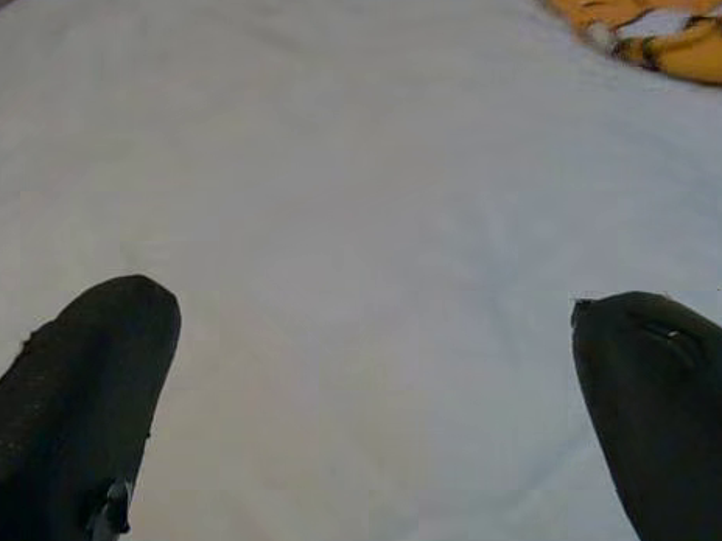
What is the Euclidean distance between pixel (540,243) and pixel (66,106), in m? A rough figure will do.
That's roughly 0.46 m.
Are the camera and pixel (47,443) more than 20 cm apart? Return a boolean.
False
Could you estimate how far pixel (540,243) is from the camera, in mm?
About 399 mm.
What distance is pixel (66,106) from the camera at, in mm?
598 mm.
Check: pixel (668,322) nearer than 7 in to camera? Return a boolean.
True
